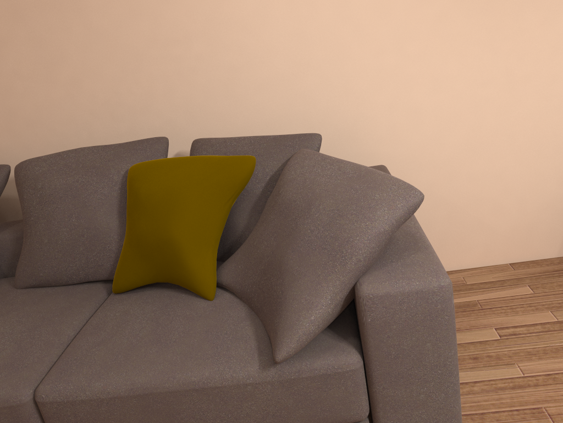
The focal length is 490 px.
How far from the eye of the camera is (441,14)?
2391 millimetres

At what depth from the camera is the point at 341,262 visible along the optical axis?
1.36m

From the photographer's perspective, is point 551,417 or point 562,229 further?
point 562,229

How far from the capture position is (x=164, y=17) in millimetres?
2473

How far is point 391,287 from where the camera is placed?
1.31m

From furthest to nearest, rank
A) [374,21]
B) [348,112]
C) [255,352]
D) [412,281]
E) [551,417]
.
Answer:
[348,112] → [374,21] → [551,417] → [255,352] → [412,281]

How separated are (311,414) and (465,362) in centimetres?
95

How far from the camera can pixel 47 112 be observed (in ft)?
8.77

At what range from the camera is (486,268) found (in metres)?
2.80

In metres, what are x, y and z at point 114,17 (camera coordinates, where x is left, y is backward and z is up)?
(0.85, -2.49, 0.99)

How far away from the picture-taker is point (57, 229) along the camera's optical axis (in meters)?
2.12

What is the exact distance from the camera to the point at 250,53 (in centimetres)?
251

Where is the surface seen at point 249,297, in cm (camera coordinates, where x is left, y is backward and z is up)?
(11, -167, -29)

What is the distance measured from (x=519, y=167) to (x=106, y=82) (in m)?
2.26

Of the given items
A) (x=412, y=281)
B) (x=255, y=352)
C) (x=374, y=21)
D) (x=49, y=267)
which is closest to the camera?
(x=412, y=281)

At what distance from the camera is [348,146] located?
2.64 metres

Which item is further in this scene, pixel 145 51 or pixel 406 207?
pixel 145 51

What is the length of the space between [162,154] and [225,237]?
0.53 metres

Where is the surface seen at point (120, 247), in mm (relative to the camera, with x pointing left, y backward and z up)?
(688, -2087, -152)

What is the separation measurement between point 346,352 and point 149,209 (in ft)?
3.03

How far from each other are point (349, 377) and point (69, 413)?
0.87 m

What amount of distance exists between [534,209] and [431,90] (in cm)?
89

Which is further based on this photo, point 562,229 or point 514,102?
point 562,229
